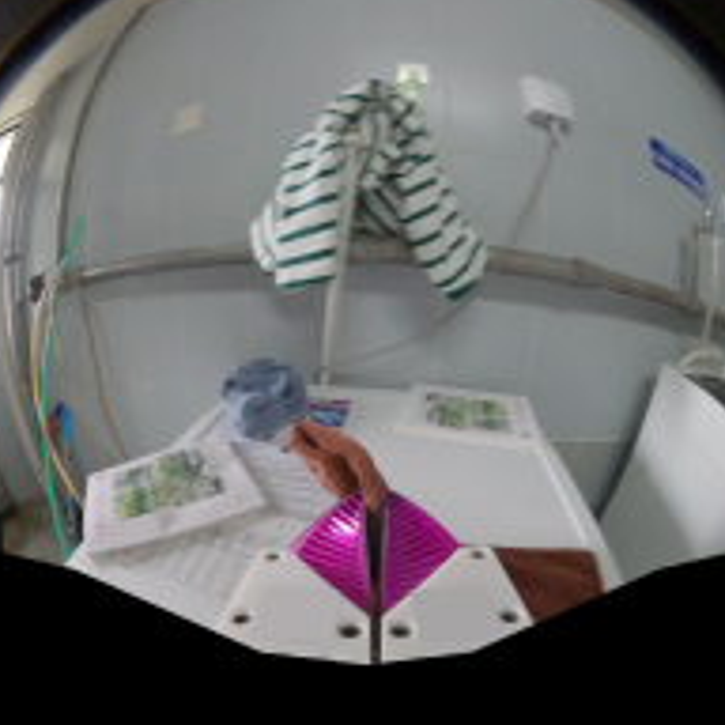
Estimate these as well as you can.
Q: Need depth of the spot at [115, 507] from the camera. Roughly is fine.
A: 28 centimeters or so.
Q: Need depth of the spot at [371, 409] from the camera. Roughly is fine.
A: 58 centimeters or so.
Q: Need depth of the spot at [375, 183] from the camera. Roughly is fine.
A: 41 centimeters or so.
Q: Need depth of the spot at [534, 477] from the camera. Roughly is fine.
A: 39 centimeters or so.
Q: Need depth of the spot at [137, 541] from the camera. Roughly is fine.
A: 25 centimeters or so.
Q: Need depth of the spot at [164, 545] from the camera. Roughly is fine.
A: 26 centimeters or so.
